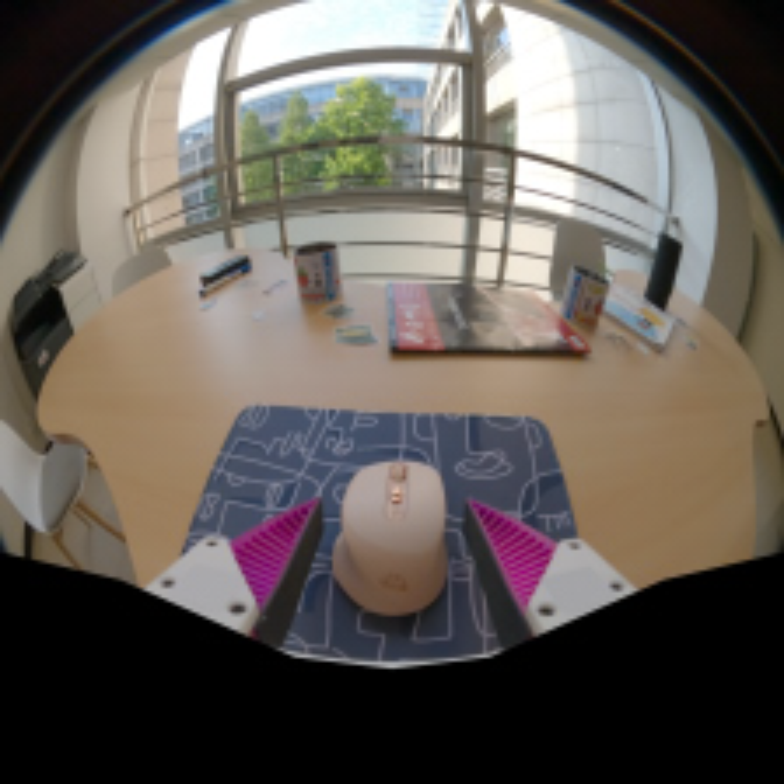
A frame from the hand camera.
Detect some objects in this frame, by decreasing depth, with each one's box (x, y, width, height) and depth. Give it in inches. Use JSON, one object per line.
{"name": "white chair", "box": [550, 217, 56, 84], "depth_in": 44.9}
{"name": "red and black magazine", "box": [388, 284, 204, 70], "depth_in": 16.3}
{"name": "dark blue mouse pad", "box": [182, 406, 396, 259], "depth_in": 9.5}
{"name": "beige computer mouse", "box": [332, 462, 116, 154], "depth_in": 5.7}

